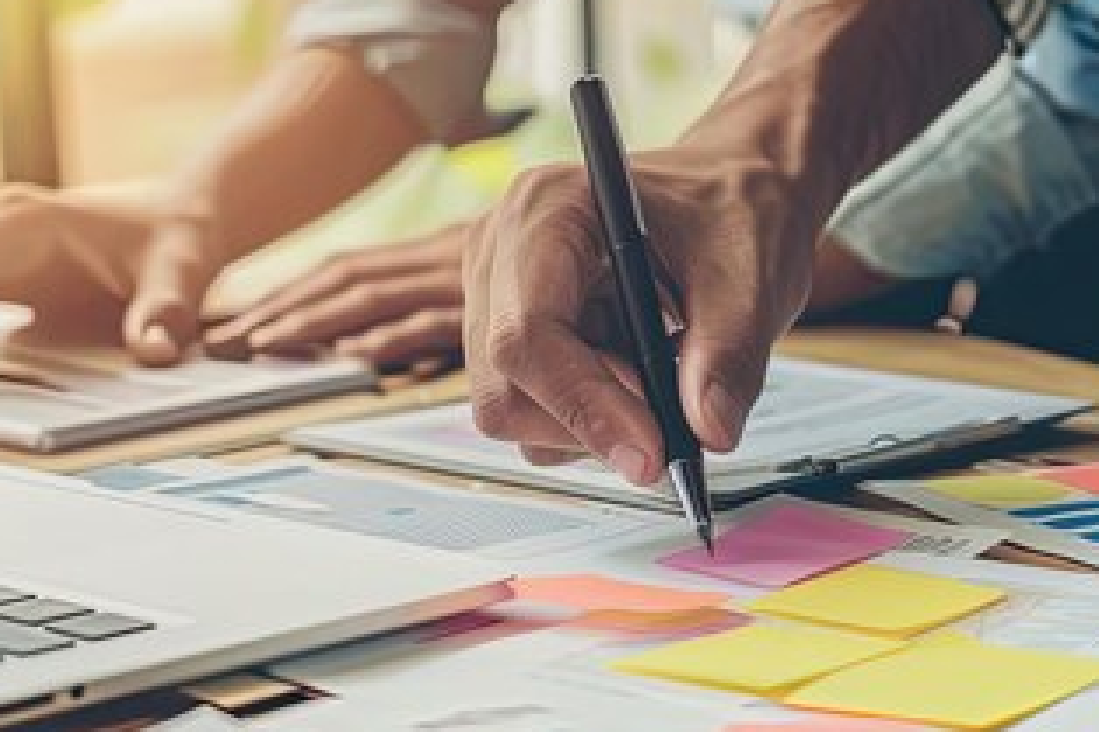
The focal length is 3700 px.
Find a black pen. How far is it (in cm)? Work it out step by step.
Location: (642, 295)
Edges: (586, 78), (708, 551)
Span in the image = √((708 - 586)² + (551 - 78)²) = 488 px
True span ≈ 14.9 cm
Distance from the camera = focal length · true span / span in the image = 3700 · 14.9 / 488 = 113.0 cm
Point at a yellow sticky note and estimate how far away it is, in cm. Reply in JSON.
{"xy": [957, 684], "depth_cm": 94.5}
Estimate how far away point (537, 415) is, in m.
1.15
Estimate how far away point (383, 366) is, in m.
1.44
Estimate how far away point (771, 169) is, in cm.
125.9
